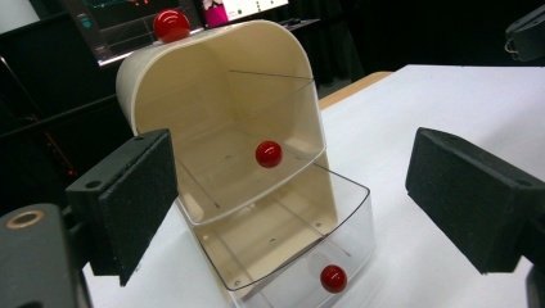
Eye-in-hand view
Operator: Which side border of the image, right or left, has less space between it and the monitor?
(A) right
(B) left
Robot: B
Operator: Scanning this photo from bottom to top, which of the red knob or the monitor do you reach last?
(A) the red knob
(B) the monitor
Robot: B
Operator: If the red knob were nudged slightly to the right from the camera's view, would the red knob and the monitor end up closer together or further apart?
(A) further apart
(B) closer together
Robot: A
